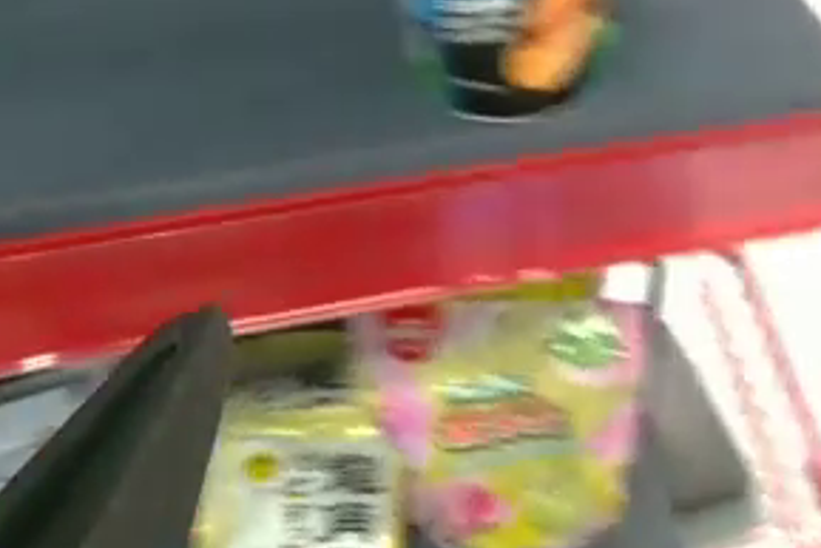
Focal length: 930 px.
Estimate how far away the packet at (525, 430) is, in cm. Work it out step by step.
True span: about 15.5 cm
Edge pixels: (387, 430), (634, 430)
Apparent span = 634 - 387 = 247 px
Distance from the camera = focal length * true span / apparent span = 930 * 15.5 / 247 = 58.4 cm
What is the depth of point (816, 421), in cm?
50.0
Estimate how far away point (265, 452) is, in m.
0.692
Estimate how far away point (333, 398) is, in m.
0.720
